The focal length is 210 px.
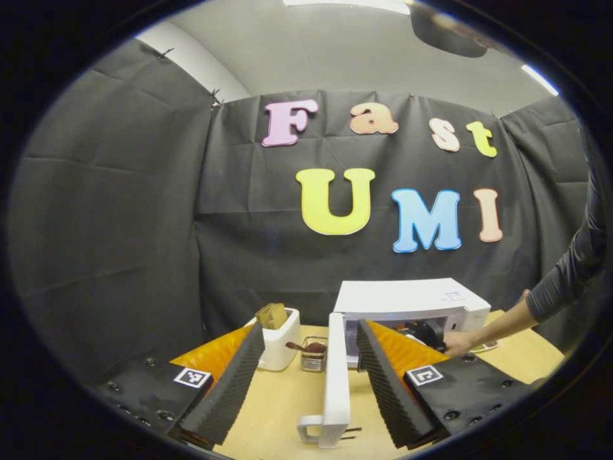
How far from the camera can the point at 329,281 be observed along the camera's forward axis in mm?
820

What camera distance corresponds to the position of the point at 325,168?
89.9cm

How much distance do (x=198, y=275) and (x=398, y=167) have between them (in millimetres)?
1115

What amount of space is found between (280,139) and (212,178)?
0.407m

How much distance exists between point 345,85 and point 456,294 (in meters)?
2.650

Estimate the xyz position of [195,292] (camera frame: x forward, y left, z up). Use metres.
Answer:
(0.817, 0.525, -0.330)

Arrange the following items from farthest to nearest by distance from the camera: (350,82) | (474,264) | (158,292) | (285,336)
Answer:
1. (350,82)
2. (474,264)
3. (158,292)
4. (285,336)

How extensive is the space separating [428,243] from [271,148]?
0.899 metres

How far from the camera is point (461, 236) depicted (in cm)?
76.2

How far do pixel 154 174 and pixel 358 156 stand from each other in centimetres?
92.7

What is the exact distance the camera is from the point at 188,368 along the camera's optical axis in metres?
0.068

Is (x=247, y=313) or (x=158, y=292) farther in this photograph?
(x=247, y=313)

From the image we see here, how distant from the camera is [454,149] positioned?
0.820 meters

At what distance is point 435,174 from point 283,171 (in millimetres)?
740

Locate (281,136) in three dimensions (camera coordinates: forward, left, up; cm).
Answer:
(95.4, 13.2, 55.2)

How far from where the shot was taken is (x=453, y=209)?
0.779 m

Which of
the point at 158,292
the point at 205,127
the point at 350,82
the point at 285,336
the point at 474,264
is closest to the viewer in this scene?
the point at 285,336

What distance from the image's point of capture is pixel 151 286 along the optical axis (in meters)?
0.602

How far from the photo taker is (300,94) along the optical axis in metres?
0.994

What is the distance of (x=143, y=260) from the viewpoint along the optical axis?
0.584 meters

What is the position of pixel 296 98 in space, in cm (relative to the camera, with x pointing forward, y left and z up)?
(99.1, 6.4, 90.4)

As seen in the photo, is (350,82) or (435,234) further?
(350,82)
